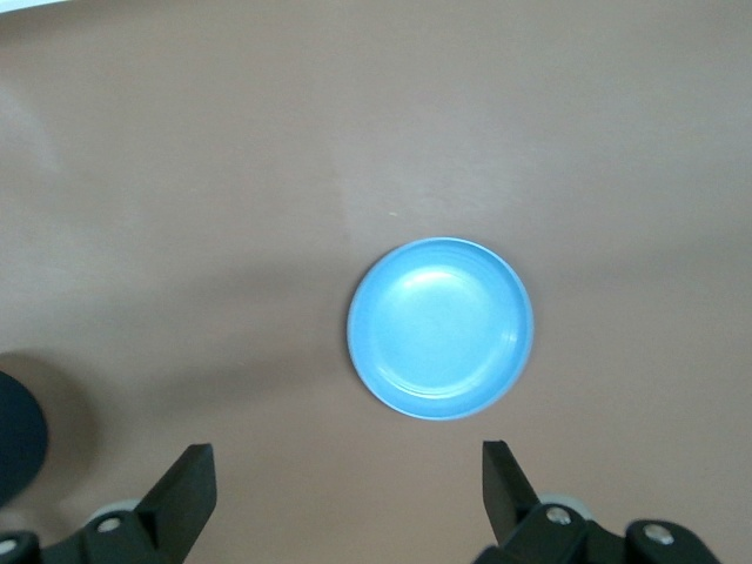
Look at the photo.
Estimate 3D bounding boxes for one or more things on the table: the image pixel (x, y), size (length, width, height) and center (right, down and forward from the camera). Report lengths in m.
blue plate: [440, 328], [0.194, 0.193, 0.019], [0.069, 0.051, 0.493] m

